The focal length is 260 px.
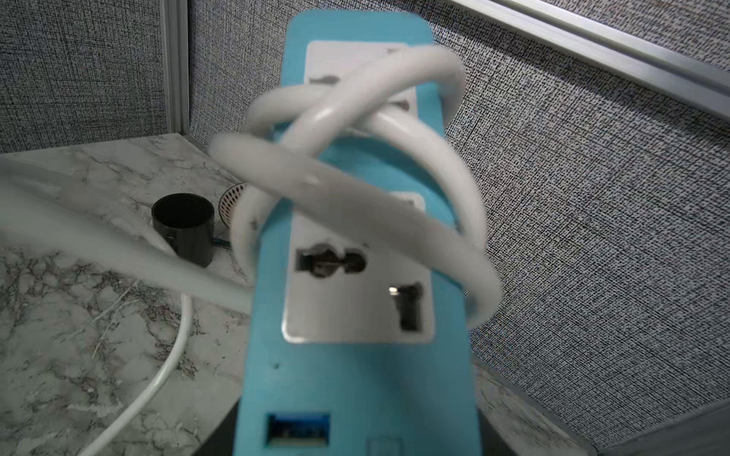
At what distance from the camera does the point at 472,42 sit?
363 mm

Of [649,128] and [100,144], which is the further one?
[100,144]

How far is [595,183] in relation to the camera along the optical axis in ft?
1.071

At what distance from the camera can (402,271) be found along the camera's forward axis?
6.6 centimetres

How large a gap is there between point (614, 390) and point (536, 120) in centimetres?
38.9

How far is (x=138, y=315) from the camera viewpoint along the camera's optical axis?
35.9 cm

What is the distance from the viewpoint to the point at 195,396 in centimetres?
31.7

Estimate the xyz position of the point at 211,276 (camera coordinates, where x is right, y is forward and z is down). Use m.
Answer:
(-0.047, 0.084, 0.017)

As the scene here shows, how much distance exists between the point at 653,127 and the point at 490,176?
170 mm

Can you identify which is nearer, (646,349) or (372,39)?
(372,39)

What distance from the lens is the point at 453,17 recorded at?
0.369m

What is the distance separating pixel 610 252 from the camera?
1.110 ft

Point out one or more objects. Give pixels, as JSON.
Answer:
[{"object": "white cord", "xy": [394, 158]}, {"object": "black cup", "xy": [183, 225]}]

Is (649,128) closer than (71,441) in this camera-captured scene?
No

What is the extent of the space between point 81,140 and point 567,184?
978 millimetres

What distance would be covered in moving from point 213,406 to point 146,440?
0.065 m

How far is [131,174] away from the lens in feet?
1.824

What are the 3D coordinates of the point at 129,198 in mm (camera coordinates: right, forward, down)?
(-454, 509, -44)
